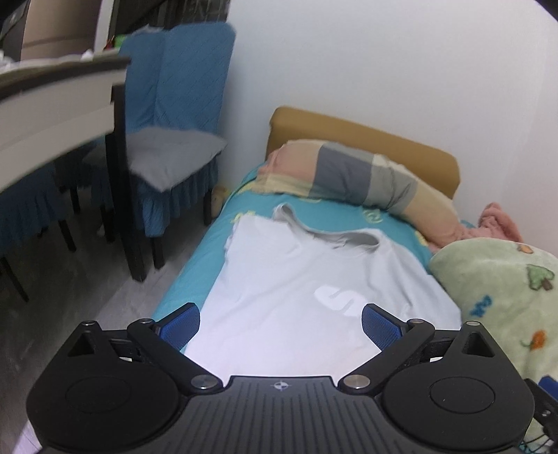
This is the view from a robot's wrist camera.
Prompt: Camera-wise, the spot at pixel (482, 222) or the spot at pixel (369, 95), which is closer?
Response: spot at pixel (482, 222)

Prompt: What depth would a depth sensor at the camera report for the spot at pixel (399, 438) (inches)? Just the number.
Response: 1.5

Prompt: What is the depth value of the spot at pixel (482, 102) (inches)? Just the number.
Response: 30.8

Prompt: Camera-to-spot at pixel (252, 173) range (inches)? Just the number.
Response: 33.1

